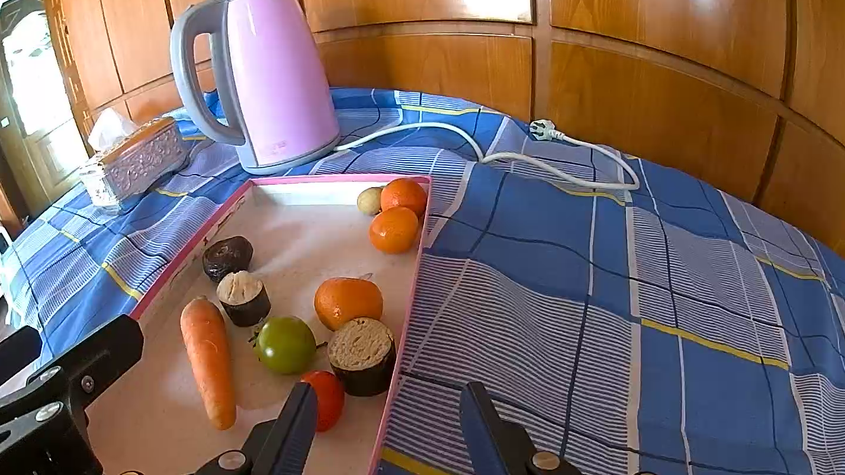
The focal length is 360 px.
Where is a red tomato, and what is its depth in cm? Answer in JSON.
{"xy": [328, 398], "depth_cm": 17.0}
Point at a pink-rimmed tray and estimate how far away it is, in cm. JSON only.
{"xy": [356, 452], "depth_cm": 16.8}
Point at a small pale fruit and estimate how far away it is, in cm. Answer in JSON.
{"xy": [369, 199], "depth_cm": 31.0}
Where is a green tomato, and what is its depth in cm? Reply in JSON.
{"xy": [285, 344], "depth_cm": 19.2}
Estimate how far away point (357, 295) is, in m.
0.207
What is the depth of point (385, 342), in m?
0.183
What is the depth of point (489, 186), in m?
0.334
